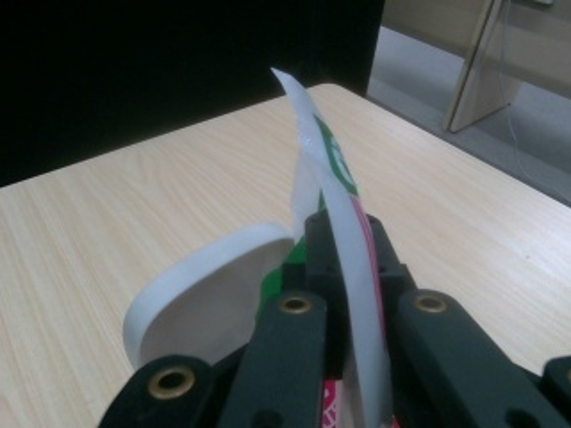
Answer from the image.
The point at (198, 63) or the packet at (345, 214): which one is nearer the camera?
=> Pretty sure it's the packet at (345, 214).
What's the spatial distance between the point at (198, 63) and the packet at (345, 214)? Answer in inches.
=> Roughly 33.3in.
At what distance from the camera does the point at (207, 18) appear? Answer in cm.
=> Maybe 81.1cm.
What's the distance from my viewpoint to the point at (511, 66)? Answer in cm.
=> I'd say 152.8cm.
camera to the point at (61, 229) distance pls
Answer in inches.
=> Somewhere near 14.8in.
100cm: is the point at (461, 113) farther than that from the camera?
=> Yes
